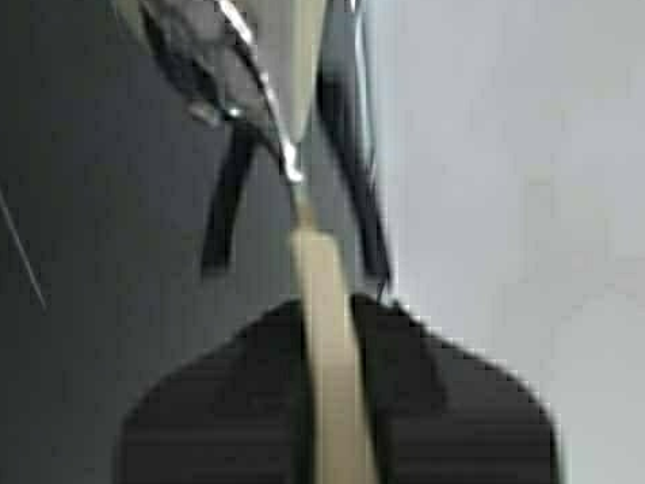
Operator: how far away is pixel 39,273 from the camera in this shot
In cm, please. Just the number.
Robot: 33.6
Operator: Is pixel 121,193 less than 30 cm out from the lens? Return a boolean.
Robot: False
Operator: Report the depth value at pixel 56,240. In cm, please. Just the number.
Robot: 34.2
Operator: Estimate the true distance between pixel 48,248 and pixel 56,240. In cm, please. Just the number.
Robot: 0.6
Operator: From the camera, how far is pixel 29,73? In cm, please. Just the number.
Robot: 31.6
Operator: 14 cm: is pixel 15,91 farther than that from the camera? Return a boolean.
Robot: True
